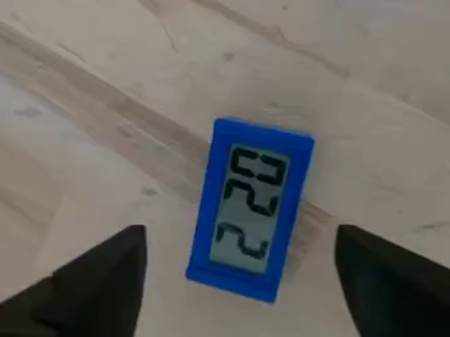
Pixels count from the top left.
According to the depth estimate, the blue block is 15 centimeters from the camera.
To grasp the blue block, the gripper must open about 3 centimeters.
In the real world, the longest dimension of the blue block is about 6 centimeters.
